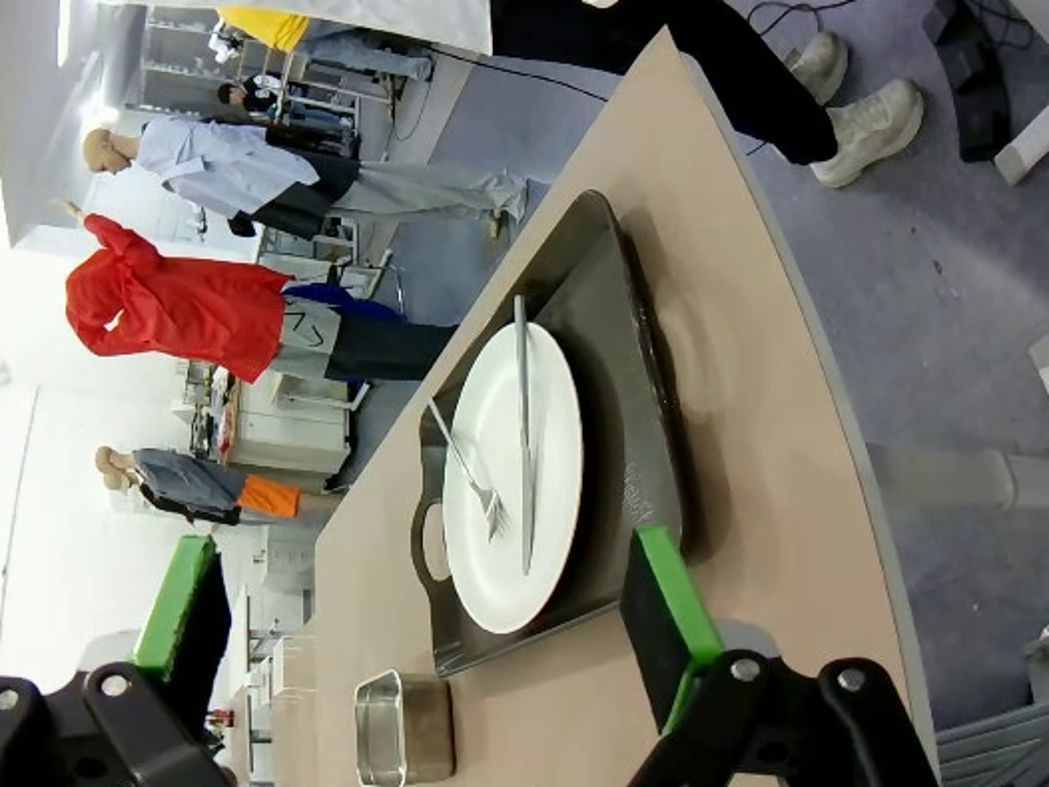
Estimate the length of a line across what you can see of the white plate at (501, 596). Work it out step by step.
Real span ≈ 25.2 cm
Opposite edges: (512, 327), (512, 630)
Span in the image = 630 - 327 = 303 px
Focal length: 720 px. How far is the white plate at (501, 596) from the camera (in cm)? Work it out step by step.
Depth = focal length × real span / span in the image = 720 × 25.2 / 303 = 59.9 cm
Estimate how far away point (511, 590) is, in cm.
56.3
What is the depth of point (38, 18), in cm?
319.2
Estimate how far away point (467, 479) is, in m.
0.657
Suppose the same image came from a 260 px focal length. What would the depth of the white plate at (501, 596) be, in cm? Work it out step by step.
Depth = focal length × real span / span in the image = 260 × 25.2 / 303 = 21.6 cm
